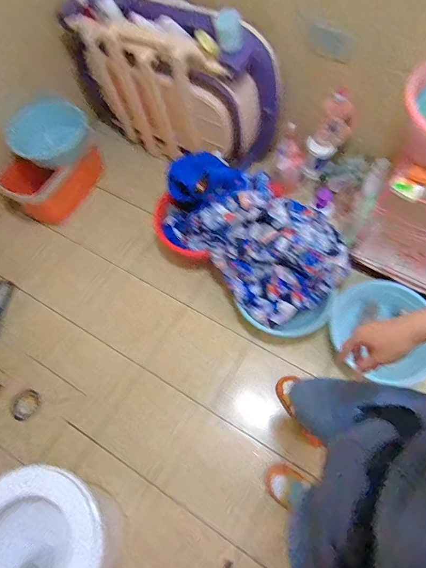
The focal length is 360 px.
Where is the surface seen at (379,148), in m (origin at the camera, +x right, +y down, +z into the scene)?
(0.672, -0.544, 1.437)

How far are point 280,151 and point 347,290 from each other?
684 mm

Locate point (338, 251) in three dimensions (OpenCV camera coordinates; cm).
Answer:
(47.9, -12.5, 136.1)

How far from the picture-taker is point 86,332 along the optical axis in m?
1.546

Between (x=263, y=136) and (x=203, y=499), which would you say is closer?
(x=203, y=499)

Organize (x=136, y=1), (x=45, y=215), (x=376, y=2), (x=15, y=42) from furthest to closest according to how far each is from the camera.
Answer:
(x=15, y=42)
(x=45, y=215)
(x=136, y=1)
(x=376, y=2)

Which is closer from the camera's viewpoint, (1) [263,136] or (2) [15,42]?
(1) [263,136]

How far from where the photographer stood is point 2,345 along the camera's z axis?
153.2 centimetres

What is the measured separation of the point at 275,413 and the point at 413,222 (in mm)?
820

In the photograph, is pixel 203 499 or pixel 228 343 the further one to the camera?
pixel 228 343

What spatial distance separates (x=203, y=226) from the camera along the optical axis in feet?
4.619

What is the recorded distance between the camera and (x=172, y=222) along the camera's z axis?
1.515 meters

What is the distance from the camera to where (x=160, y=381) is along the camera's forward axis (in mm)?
1441

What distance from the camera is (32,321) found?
1.569 metres

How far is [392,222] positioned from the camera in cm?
116.1

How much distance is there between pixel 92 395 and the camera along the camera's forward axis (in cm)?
144.6

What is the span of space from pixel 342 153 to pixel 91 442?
5.047 feet

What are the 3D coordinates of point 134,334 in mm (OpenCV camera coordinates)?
(-333, 216, 1524)

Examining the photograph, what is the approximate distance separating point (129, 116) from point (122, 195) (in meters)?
0.387

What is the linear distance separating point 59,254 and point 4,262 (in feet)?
0.907

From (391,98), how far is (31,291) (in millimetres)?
1649

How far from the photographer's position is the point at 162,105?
5.068ft

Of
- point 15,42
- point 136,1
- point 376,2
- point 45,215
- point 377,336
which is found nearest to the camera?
point 377,336
